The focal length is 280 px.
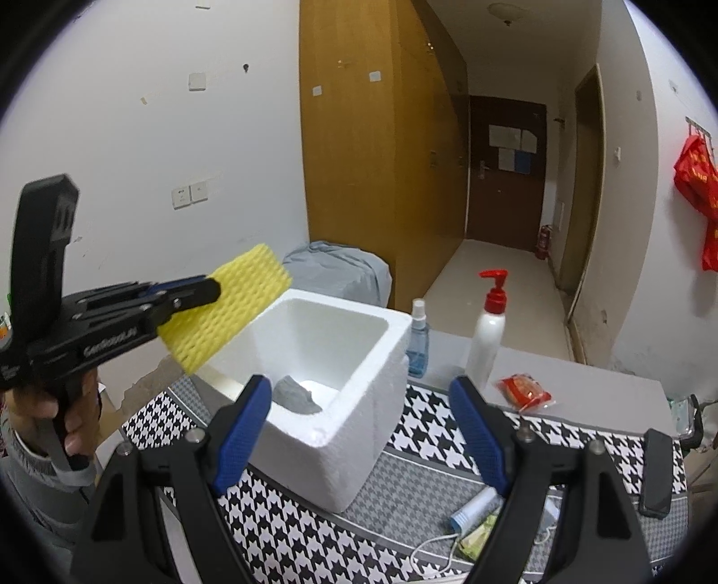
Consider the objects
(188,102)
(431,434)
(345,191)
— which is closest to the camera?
(431,434)

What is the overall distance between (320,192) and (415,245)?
70.4 cm

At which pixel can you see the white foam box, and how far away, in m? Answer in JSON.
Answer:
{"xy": [359, 404], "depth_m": 0.192}

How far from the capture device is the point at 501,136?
2684mm

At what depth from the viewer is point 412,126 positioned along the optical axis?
4.239 feet

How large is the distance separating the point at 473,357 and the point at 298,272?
120.5 centimetres

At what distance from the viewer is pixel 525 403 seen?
0.331 m

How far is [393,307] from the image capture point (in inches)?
64.53

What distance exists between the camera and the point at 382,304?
4.886 ft

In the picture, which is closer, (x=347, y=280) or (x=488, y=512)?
(x=488, y=512)

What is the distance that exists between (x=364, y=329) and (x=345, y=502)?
190 mm

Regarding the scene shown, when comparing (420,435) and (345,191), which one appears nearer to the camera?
(420,435)

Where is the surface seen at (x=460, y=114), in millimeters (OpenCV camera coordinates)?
(1103, -2085, 2325)

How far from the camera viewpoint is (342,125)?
1.239 m

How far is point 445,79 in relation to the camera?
167.0 cm

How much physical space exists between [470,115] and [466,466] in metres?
3.856

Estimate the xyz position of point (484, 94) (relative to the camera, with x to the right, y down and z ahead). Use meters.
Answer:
(1.611, -2.726, 2.492)

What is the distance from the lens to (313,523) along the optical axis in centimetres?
22.8

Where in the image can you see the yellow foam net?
(227,303)
